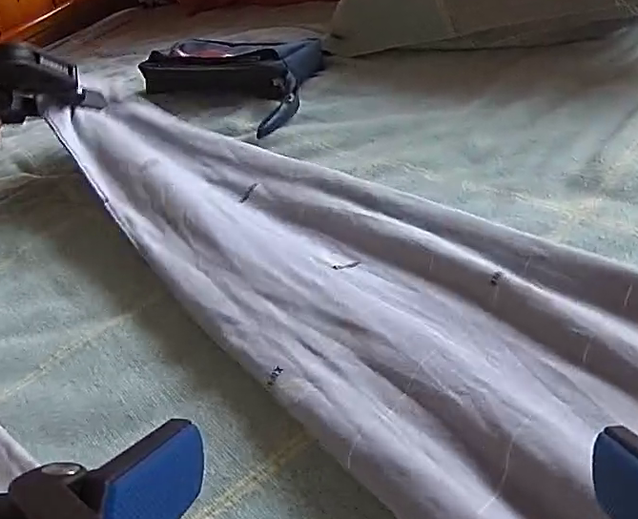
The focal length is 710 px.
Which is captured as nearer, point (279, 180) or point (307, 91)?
point (279, 180)

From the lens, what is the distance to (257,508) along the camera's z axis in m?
0.249

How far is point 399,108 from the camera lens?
53.5cm

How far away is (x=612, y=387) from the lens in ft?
0.798

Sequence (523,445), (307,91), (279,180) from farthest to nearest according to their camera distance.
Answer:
(307,91) > (279,180) > (523,445)

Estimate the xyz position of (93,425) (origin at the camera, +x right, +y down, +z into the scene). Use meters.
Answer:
(-0.107, 0.076, 0.316)

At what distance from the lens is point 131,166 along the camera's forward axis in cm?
49.4

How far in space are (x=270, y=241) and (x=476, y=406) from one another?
6.92 inches

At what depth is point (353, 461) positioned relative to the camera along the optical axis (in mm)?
251

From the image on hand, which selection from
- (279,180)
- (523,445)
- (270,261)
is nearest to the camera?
(523,445)

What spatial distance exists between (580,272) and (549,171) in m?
0.114

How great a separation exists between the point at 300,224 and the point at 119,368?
135 mm

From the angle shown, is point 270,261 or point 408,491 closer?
point 408,491

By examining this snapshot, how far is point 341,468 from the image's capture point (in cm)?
25.3

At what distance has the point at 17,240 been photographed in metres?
0.515

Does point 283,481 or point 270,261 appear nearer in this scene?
point 283,481

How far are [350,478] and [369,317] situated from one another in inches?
3.60

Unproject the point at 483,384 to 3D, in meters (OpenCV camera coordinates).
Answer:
(0.063, 0.048, 0.264)

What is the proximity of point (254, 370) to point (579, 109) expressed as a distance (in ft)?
0.955

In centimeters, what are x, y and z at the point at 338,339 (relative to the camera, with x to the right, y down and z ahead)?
(0.8, 3.5, 31.5)

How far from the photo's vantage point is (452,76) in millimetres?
561

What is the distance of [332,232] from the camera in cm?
39.5

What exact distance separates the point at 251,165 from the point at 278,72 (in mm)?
162
